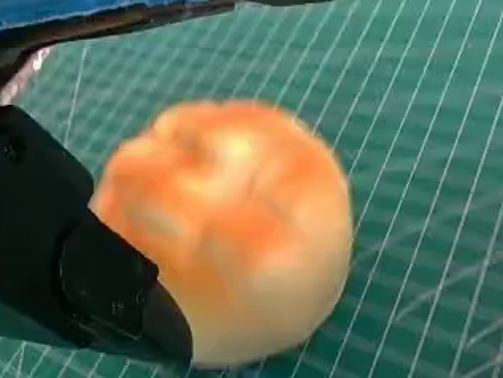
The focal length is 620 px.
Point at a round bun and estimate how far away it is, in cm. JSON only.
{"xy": [224, 226], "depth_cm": 15.0}
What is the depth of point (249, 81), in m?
0.243
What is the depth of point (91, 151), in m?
0.244
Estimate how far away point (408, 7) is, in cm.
24.3
